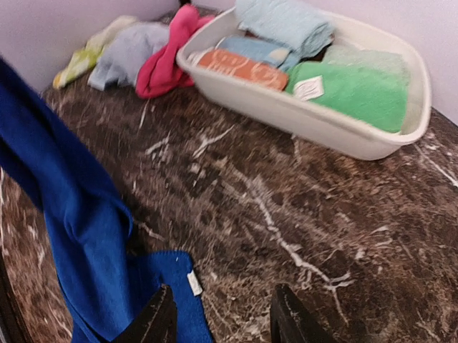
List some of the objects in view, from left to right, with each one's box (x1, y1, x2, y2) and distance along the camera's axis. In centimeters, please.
- dark blue cloth: [0, 58, 212, 343], 22.0 cm
- yellow cloth: [53, 16, 138, 89], 49.6 cm
- light gray cloth: [88, 22, 169, 91], 40.1 cm
- red cloth: [136, 5, 214, 99], 34.3 cm
- white plastic bin: [177, 9, 432, 160], 25.3 cm
- orange folded cloth: [197, 49, 288, 91], 31.4 cm
- light blue folded cloth: [216, 36, 301, 71], 33.0 cm
- light blue folded cloth: [235, 0, 334, 58], 30.2 cm
- green folded cloth: [285, 62, 408, 133], 23.0 cm

